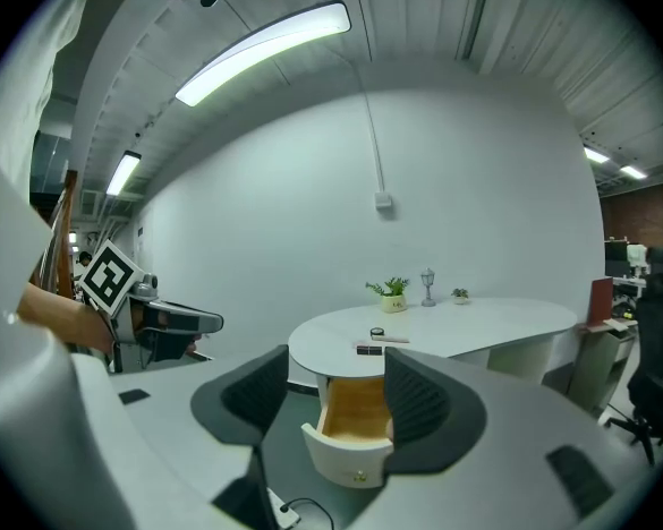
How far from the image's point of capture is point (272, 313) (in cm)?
120.6

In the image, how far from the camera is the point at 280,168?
1130 millimetres

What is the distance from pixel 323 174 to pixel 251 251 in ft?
2.521

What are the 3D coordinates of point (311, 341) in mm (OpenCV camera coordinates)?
(-75, 278, 591)

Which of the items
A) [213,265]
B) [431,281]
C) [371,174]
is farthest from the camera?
[213,265]

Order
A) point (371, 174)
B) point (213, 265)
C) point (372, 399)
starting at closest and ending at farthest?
point (372, 399), point (371, 174), point (213, 265)

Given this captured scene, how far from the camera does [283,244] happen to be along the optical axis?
1150 millimetres

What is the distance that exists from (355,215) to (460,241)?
2.088ft

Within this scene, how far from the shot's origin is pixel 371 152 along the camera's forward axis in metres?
0.950

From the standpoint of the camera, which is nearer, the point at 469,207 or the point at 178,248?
the point at 469,207

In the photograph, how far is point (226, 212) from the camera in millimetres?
1304

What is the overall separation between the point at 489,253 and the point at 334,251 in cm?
93.2

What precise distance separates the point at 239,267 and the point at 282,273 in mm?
418

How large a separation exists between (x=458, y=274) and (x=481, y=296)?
20.2 centimetres

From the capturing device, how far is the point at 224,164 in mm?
1298

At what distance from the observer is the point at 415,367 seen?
6.4 cm

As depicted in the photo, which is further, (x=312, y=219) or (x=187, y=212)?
(x=187, y=212)

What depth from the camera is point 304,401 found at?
43.84 inches

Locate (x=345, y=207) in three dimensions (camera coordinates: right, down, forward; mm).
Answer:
(83, -350, 1016)

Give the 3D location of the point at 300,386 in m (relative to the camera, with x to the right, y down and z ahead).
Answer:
(-0.250, 0.983, 1.206)

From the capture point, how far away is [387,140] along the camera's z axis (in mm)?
917

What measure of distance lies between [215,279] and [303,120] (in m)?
1.508

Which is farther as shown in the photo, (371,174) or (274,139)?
(274,139)
